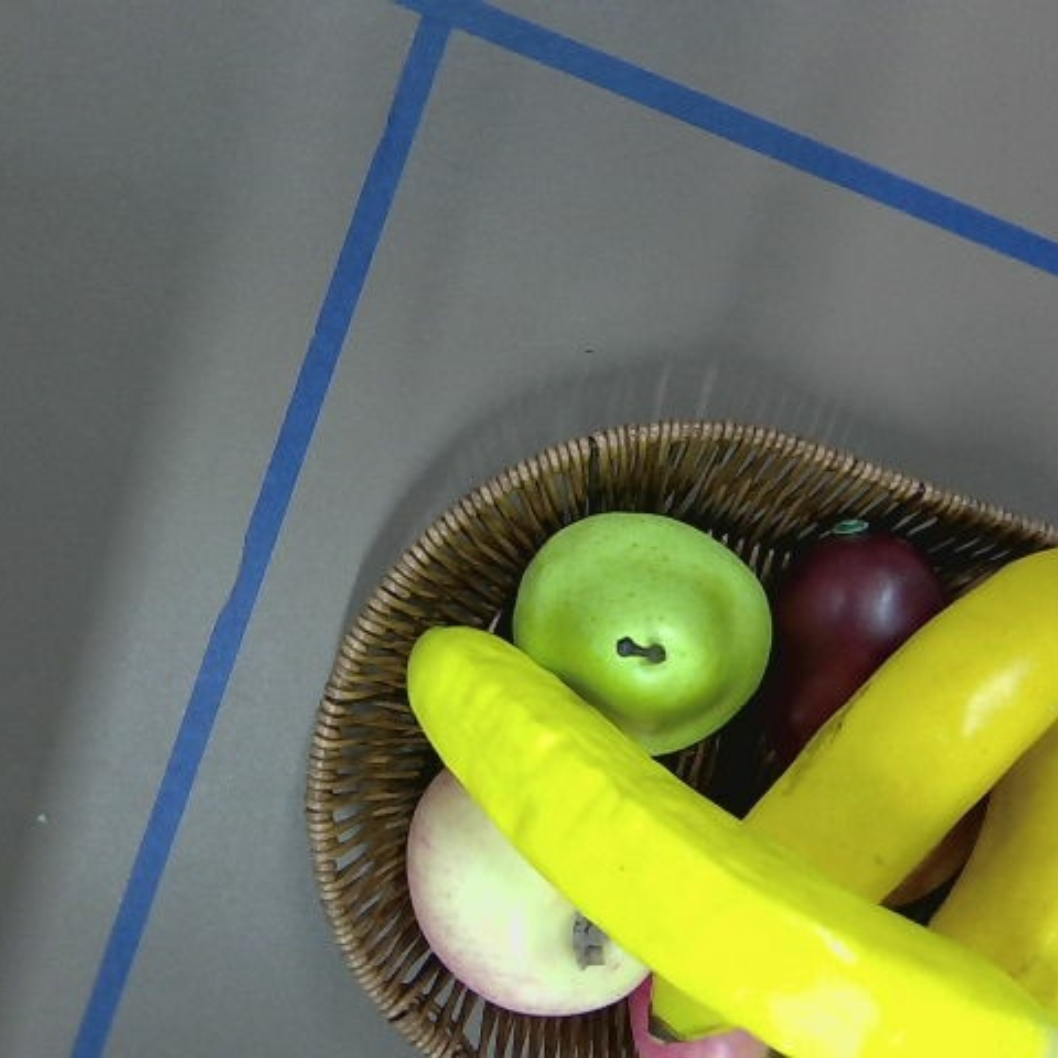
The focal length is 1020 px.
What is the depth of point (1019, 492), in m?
0.355
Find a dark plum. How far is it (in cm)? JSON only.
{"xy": [856, 607], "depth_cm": 29.5}
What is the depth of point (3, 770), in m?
0.338
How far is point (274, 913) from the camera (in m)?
0.354
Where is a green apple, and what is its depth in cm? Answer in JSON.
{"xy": [644, 629], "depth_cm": 27.6}
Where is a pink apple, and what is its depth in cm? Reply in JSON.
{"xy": [503, 904], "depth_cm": 28.1}
